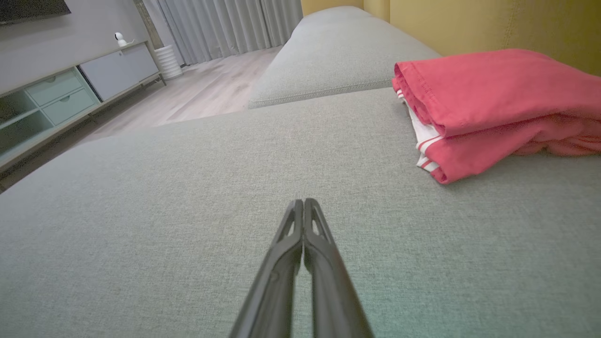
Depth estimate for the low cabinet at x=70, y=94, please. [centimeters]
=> 169.9 cm
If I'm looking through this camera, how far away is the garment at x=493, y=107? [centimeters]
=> 18.0 cm
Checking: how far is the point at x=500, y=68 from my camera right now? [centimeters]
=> 21.0 cm
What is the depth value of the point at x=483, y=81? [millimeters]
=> 207 mm
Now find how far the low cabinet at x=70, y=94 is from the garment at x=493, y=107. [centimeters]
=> 254.5 cm
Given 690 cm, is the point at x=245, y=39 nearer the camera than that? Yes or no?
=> yes
